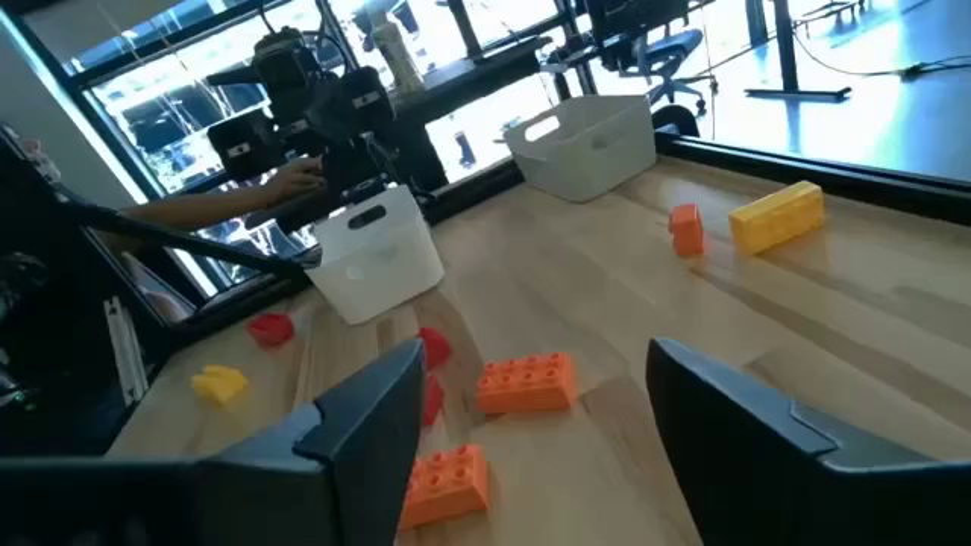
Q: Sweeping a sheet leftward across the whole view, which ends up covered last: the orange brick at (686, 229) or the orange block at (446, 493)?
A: The orange block.
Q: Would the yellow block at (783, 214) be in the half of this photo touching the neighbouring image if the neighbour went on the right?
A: Yes.
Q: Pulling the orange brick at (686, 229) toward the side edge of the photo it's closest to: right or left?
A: Right.
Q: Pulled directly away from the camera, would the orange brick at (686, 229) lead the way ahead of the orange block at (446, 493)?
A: Yes.
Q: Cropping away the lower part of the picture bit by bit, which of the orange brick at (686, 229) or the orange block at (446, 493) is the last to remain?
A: The orange brick.
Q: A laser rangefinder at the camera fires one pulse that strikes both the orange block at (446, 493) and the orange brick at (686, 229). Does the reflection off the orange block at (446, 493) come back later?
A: No.
